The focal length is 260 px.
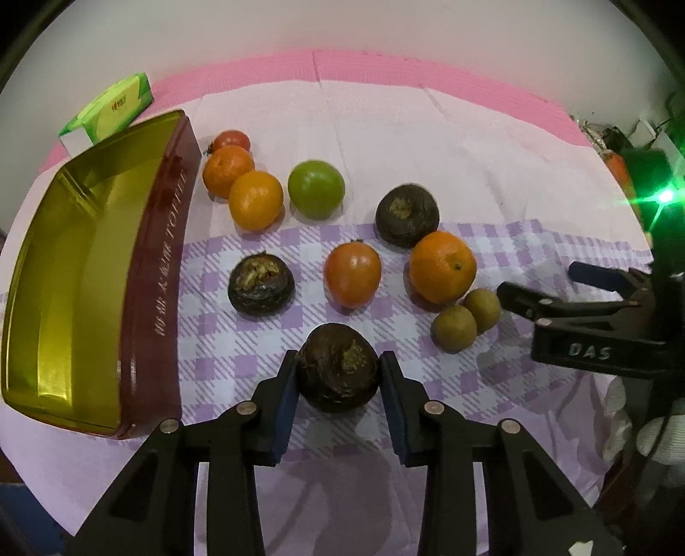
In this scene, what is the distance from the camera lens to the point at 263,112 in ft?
0.72

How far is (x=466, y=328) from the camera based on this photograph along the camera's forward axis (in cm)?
12.6

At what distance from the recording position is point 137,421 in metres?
0.08

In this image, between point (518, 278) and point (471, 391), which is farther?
point (518, 278)

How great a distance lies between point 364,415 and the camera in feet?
0.41

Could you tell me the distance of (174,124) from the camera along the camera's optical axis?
152 mm

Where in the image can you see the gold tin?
(64, 278)

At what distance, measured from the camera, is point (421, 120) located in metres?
0.23

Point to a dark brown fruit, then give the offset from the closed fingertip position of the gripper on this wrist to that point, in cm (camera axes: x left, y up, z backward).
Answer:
(338, 367), offset (0.1, 0.4, 2.7)

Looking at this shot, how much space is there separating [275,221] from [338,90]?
215mm

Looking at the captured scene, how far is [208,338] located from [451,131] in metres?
0.30

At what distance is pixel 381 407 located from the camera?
0.419ft

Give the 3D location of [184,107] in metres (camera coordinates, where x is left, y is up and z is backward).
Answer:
(0.197, 0.232, -0.229)

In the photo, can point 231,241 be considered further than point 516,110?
No

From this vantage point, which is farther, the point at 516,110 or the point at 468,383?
the point at 516,110

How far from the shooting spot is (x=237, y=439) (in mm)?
62

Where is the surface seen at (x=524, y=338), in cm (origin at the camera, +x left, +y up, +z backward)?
(-12.6, -3.2, -14.8)

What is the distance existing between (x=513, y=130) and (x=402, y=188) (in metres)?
0.29

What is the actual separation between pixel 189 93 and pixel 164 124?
0.18 metres

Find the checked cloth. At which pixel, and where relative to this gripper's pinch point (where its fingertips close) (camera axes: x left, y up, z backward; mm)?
(535, 252), offset (-156, 65, -37)
